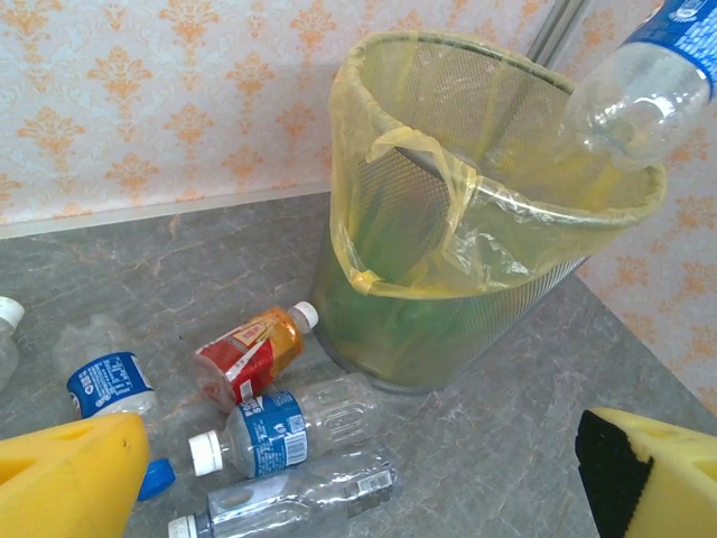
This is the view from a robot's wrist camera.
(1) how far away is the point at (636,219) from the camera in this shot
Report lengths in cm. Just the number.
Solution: 28.0
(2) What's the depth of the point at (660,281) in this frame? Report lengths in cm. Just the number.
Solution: 66.4
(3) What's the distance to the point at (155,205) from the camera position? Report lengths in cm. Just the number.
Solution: 57.6
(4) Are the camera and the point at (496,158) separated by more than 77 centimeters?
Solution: no
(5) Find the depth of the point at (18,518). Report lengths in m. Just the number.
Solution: 0.063
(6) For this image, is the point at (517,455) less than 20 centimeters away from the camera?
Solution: no
